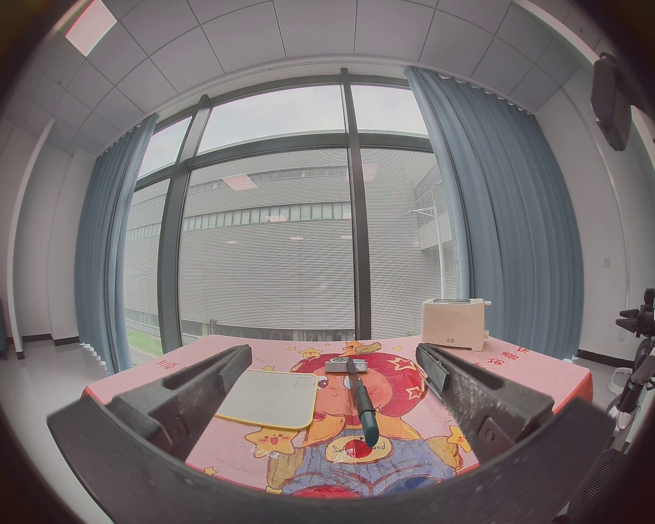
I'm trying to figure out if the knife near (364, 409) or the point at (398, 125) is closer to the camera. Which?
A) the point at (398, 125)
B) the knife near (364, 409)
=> B
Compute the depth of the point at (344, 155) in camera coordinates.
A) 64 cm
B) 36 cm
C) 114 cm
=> C
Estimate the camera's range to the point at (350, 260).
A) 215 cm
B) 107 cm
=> B
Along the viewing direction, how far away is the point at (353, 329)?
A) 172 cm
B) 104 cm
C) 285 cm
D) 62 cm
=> B
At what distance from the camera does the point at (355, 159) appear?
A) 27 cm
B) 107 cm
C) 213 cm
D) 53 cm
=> B
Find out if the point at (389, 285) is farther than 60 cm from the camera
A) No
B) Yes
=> B
